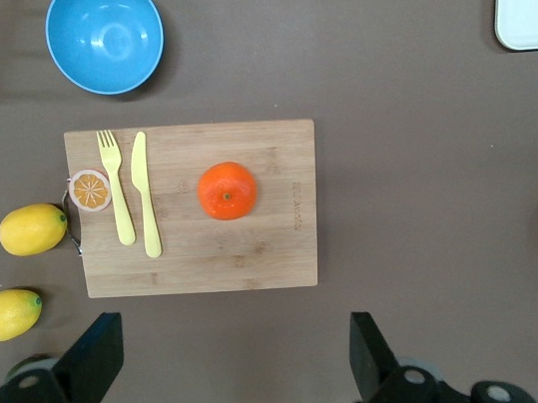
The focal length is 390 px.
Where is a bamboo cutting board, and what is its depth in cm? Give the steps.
Location: (264, 249)
Opposite edges: (80, 214), (315, 202)
Size in pixels = sqrt((315 - 80)**2 + (214 - 202)**2) = 235 px
Actual size ~ 32.2 cm
Depth = focal length * actual size / size in pixels = 390 * 32.2 / 235 = 53.4 cm
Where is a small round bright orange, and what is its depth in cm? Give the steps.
Location: (226, 190)
Opposite edges: (199, 200), (254, 182)
Size in pixels = sqrt((254 - 199)**2 + (200 - 182)**2) = 58 px
Actual size ~ 7.2 cm
Depth = focal length * actual size / size in pixels = 390 * 7.2 / 58 = 48.4 cm
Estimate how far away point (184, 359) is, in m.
0.586
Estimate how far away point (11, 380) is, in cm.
10.7
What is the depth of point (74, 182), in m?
0.514
